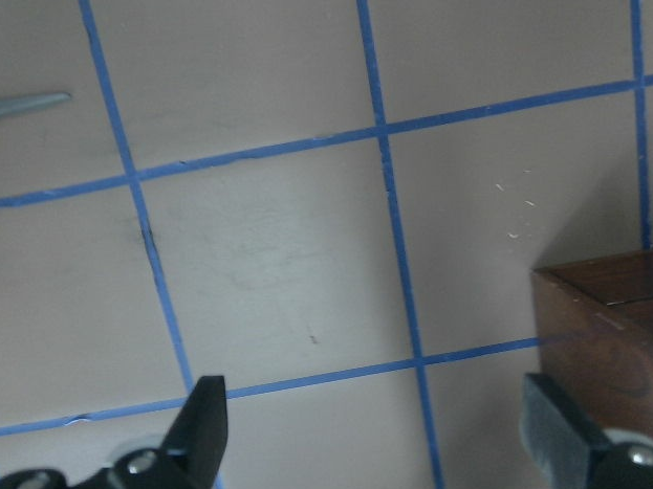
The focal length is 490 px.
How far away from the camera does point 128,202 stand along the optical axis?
1.556ft

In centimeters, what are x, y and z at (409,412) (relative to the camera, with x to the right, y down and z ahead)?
(8.9, 18.0, 52.5)

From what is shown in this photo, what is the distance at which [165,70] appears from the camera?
44.8cm

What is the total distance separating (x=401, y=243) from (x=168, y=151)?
0.241 meters

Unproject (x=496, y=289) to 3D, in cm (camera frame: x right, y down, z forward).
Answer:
(17.3, 4.6, 49.5)

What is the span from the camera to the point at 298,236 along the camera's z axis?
1.583ft

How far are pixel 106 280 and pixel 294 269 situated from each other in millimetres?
186

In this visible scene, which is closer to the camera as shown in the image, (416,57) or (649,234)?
(416,57)

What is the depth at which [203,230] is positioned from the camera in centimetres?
48.1

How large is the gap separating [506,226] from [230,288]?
0.926ft

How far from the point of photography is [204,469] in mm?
113

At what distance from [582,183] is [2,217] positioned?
0.562 metres

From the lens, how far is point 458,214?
479 millimetres

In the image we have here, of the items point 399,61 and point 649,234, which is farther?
point 649,234

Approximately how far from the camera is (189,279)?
491 mm

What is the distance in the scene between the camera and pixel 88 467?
0.536 m

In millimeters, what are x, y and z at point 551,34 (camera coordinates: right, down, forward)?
(207, -194, 444)

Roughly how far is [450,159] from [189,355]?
1.077 ft

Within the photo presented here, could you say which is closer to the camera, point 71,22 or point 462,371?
point 71,22

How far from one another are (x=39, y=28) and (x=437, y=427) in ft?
1.805

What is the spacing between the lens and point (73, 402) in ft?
1.704
